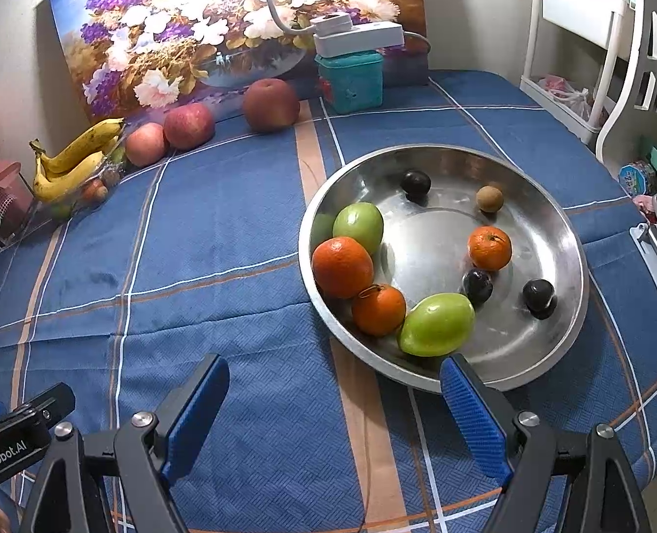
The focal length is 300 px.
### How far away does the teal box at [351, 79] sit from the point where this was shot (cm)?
Looking through the camera, the teal box at [351, 79] is about 33.8 cm away.

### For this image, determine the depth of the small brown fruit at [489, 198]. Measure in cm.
The small brown fruit at [489, 198] lies at roughly 24.1 cm from the camera.

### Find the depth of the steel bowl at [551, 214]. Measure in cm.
From the viewpoint of this photo, the steel bowl at [551, 214] is 21.3 cm away.

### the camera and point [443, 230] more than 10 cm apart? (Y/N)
Y

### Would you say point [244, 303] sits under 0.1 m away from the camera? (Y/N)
N

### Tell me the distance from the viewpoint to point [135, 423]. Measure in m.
Looking through the camera, point [135, 423] is about 0.063 m away.

